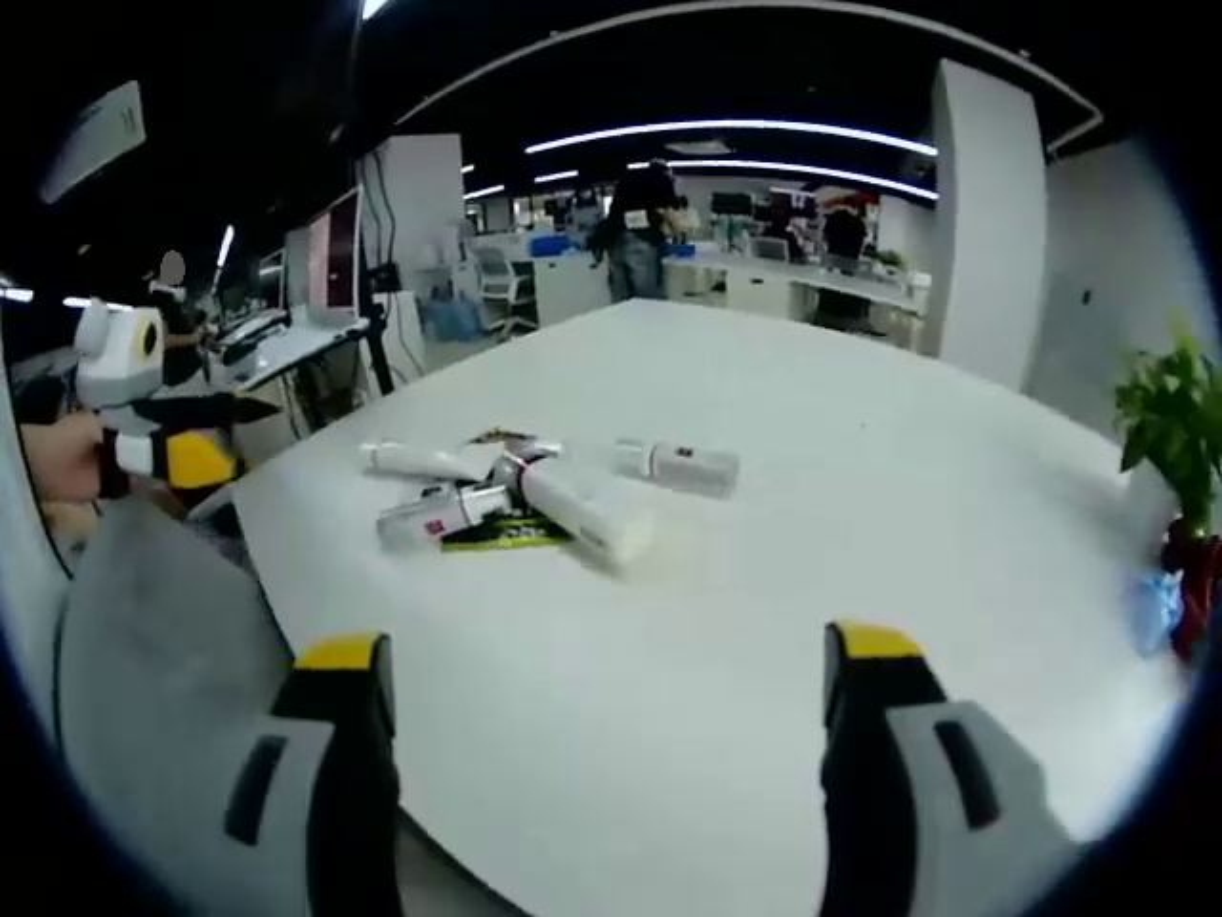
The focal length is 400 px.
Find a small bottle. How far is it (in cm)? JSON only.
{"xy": [676, 467], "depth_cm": 36.9}
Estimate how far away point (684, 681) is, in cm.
21.2
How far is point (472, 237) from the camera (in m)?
3.14
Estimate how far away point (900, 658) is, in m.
0.07
